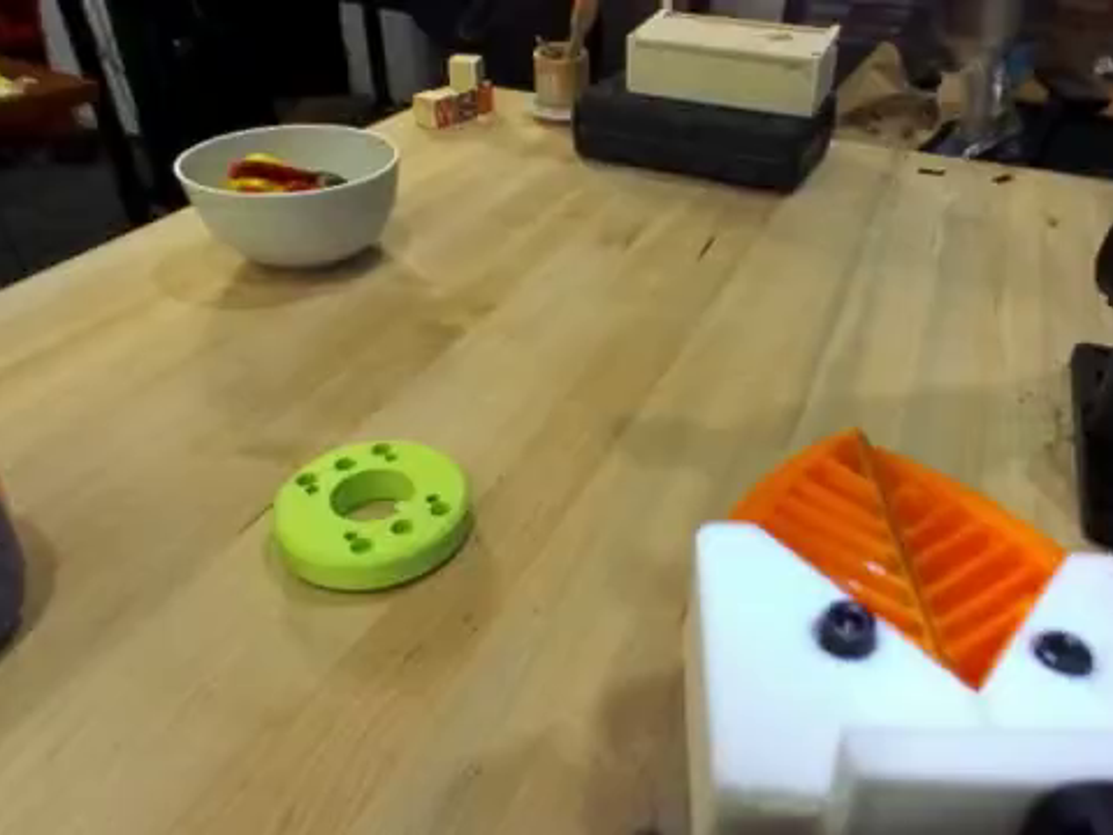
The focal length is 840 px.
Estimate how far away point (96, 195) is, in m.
2.998
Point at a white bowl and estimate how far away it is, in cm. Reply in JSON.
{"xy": [304, 228], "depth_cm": 57.3}
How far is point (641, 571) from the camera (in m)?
0.391
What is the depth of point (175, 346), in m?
0.531
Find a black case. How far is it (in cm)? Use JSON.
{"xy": [752, 149], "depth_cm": 77.9}
